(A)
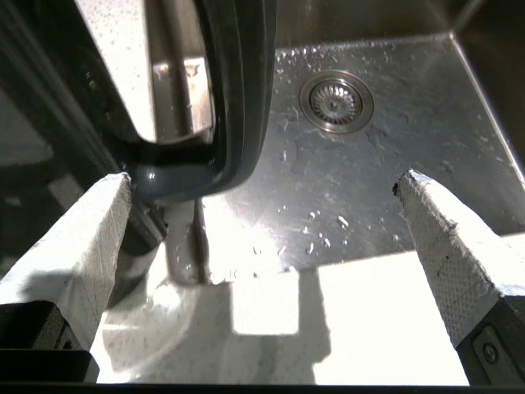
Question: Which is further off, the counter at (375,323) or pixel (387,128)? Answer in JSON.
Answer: {"answer": "pixel (387,128)"}

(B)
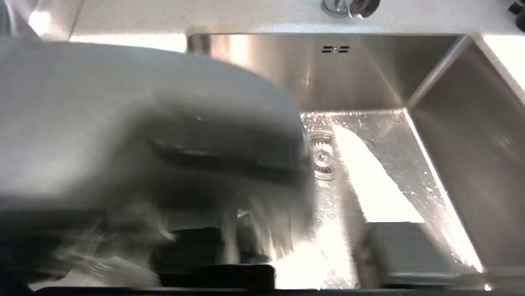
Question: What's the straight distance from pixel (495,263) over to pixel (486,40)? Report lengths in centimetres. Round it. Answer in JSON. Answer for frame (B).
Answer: {"answer_cm": 38}

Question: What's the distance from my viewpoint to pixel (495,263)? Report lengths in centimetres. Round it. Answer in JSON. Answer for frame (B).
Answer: {"answer_cm": 44}

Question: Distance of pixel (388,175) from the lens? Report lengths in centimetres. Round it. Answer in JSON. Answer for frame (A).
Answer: {"answer_cm": 49}

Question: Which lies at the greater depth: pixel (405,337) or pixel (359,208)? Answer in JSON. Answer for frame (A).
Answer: {"answer": "pixel (359,208)"}

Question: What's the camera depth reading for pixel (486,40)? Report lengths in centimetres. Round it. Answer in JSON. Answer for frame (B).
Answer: {"answer_cm": 45}

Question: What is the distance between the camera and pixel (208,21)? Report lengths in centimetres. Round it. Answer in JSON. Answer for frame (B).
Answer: {"answer_cm": 42}

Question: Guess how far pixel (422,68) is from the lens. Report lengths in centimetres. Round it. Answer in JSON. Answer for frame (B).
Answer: {"answer_cm": 51}

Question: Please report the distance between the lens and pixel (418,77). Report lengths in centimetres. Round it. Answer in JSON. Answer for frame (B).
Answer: {"answer_cm": 53}

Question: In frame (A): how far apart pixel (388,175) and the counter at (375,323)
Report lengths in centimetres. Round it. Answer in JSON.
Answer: {"answer_cm": 28}

